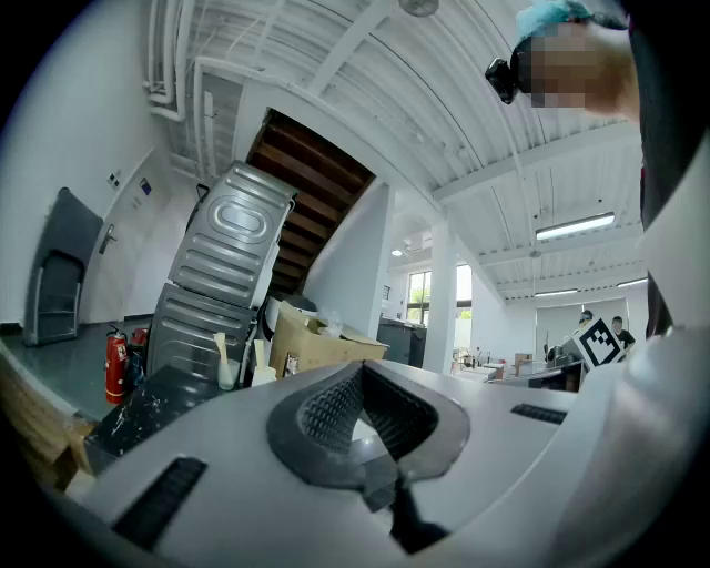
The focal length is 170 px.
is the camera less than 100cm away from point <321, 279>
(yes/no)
No
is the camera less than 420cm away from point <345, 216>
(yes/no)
Yes
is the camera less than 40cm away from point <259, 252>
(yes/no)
No
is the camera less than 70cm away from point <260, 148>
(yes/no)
No
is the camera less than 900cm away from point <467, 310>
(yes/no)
Yes
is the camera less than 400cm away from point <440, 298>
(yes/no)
Yes
